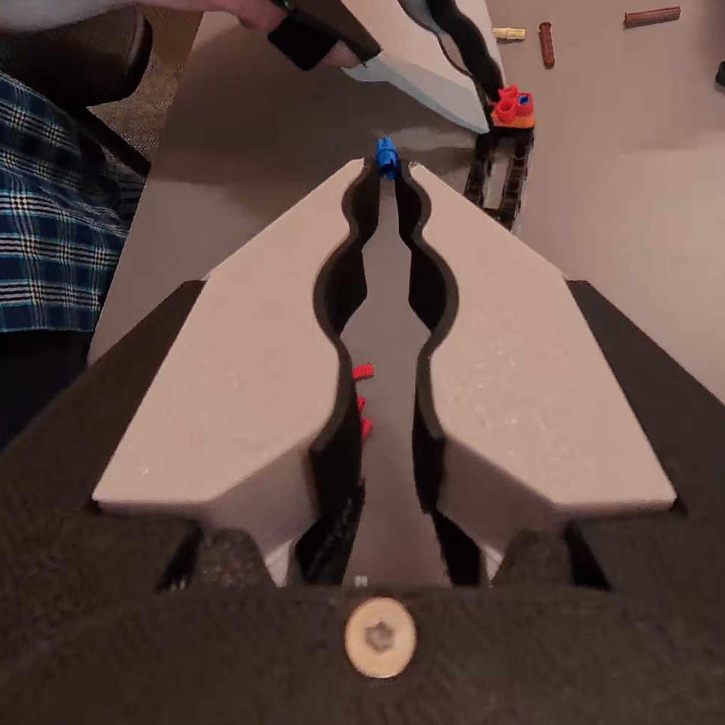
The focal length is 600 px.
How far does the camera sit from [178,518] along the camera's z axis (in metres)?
0.069

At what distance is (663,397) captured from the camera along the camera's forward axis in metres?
0.077

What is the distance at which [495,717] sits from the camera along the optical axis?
0.171 feet

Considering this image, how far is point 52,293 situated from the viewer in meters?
0.281

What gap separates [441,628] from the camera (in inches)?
2.23

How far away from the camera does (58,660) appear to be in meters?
0.056

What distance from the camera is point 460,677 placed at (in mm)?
54
